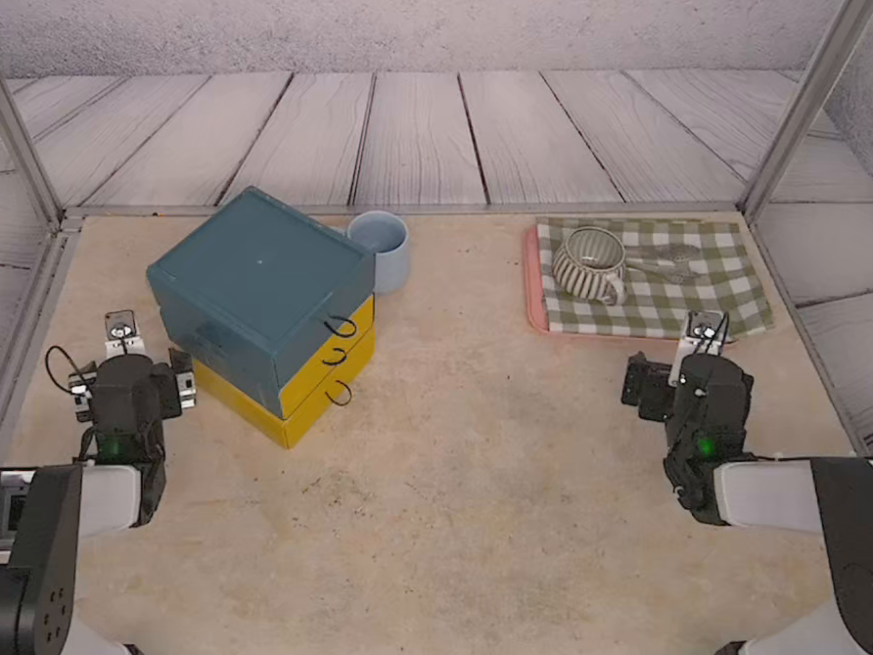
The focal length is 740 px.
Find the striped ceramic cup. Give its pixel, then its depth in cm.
(590, 261), 114.2 cm
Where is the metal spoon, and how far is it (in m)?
(679, 263), 1.153 m
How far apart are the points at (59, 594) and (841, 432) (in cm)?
96.6
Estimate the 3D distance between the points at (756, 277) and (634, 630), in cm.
55.2
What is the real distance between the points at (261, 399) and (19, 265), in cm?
55.0
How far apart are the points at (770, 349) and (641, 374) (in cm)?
29.8
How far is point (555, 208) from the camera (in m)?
1.27
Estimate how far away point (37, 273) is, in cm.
121.6
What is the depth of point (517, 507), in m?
0.91
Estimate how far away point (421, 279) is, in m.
1.14
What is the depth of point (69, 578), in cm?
49.3
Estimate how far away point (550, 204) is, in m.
1.27
